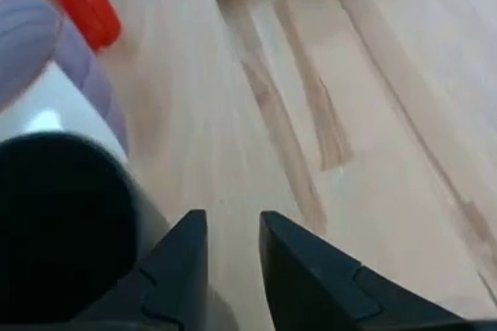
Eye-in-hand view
Prompt: what sideways move puts the gripper in line with the black cup @ 3,251?
Response: left 7.5 cm

Prompt: how far till the fingertips are even with the black cup @ 3,251
Response: 2.6 cm

